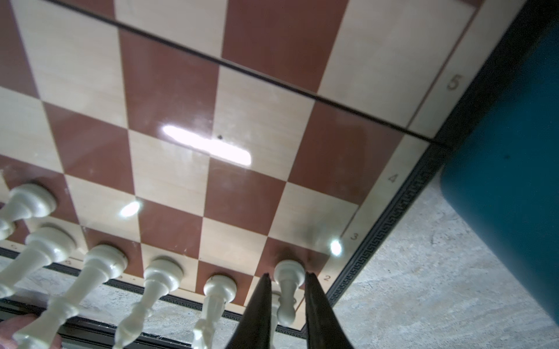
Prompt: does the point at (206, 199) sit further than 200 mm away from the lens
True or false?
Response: False

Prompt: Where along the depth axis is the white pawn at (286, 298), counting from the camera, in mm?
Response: Roughly 89 mm

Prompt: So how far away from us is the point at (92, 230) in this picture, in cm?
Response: Roughly 10.2 cm

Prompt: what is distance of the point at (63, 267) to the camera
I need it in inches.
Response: Roughly 4.7 in

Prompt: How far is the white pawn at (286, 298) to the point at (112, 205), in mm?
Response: Roughly 91 mm

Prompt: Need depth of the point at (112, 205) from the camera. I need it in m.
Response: Roughly 0.092 m

